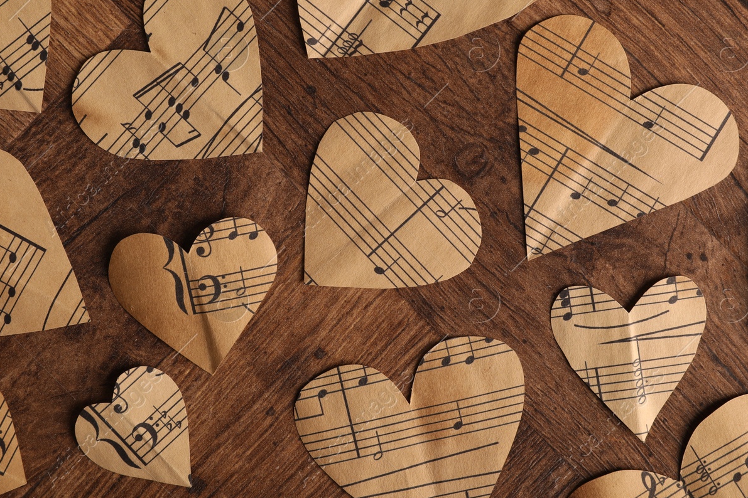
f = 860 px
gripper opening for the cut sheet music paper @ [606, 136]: 4cm
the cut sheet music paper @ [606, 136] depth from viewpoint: 16cm
